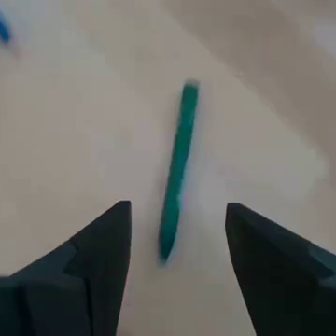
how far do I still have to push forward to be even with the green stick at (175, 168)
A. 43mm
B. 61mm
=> A
